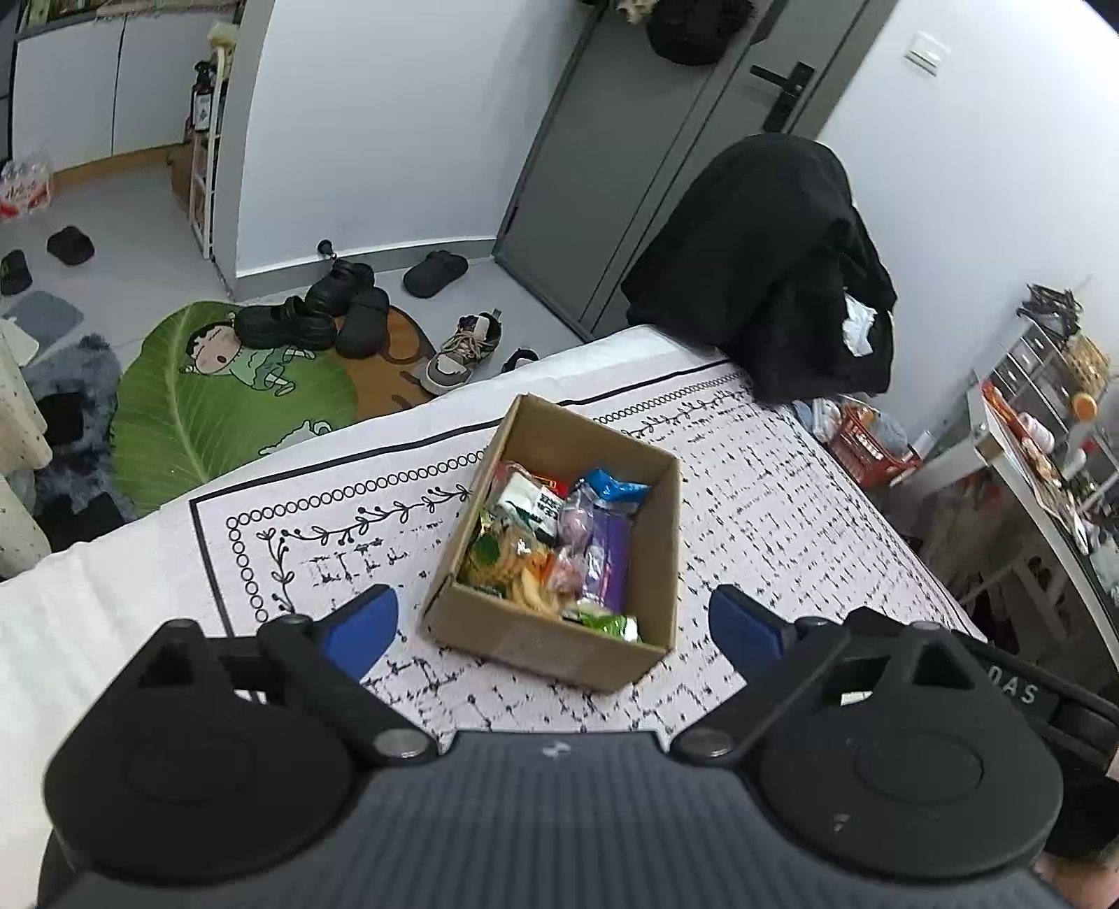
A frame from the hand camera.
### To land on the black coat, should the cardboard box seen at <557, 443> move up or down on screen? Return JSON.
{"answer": "up"}

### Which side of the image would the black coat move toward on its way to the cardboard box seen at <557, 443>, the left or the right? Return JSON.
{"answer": "left"}

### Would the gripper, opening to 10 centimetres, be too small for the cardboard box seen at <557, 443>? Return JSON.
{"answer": true}

